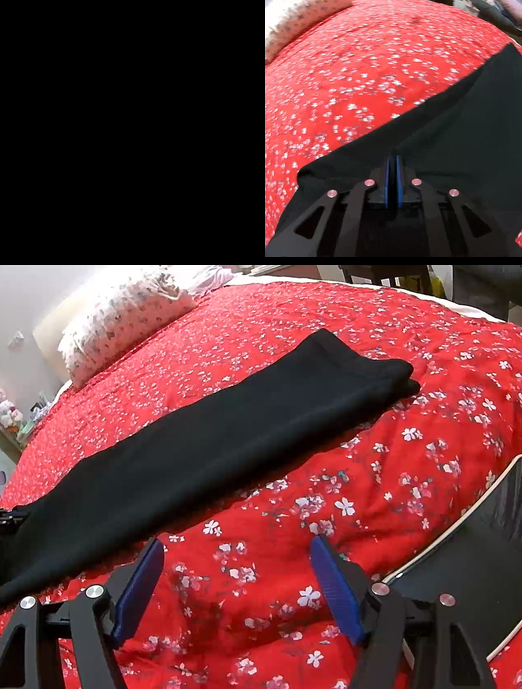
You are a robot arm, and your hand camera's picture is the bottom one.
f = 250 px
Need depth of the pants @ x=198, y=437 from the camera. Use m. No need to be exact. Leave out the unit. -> 0.22
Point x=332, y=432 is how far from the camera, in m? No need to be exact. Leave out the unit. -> 0.16
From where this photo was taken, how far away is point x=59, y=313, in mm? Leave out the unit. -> 1038
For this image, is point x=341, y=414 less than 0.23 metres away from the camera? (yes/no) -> yes
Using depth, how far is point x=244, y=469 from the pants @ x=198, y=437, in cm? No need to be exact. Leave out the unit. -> 8
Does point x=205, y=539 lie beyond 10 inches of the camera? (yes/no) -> no
